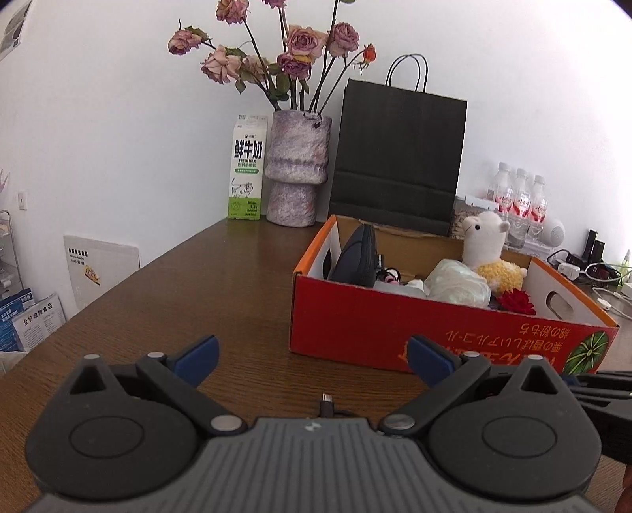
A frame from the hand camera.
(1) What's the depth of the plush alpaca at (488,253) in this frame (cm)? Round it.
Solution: Its depth is about 34 cm.
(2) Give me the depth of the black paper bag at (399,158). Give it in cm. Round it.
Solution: Around 54 cm.
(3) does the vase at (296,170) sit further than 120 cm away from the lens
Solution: No.
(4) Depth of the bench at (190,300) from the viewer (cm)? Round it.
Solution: Around 29 cm.
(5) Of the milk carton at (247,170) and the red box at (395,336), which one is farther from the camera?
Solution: It's the milk carton.
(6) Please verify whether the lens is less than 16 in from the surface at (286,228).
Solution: No.
